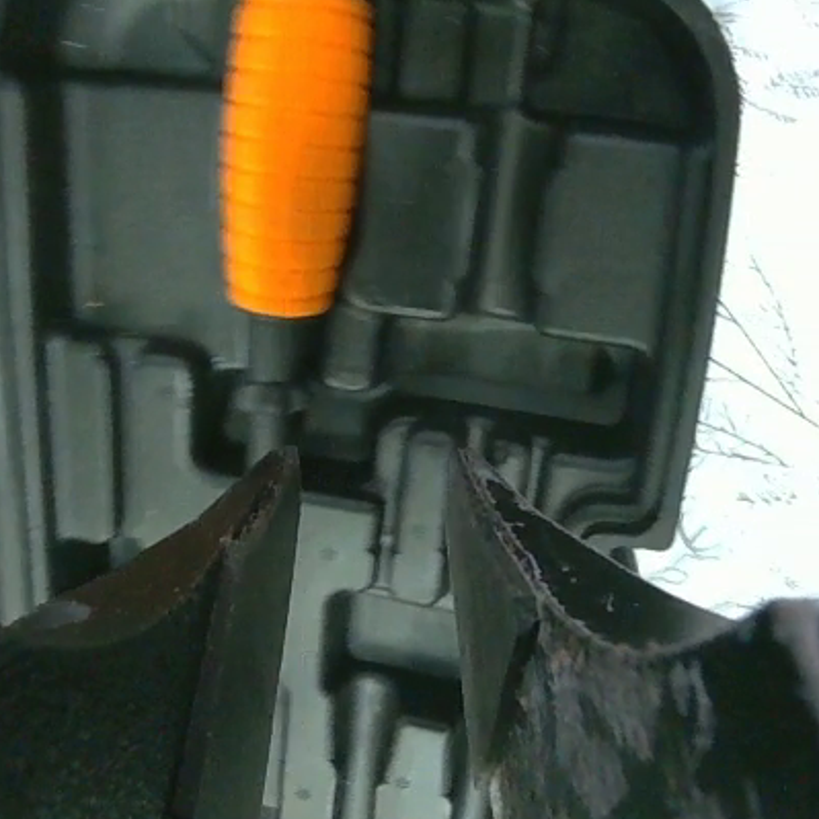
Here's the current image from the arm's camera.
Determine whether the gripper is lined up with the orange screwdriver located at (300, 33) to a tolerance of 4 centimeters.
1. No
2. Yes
1. No
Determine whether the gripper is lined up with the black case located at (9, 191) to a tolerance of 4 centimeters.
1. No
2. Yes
1. No
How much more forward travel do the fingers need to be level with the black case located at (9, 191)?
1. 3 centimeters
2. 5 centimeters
2. 5 centimeters
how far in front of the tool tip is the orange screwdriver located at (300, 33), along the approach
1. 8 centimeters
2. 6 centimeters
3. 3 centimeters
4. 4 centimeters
2. 6 centimeters
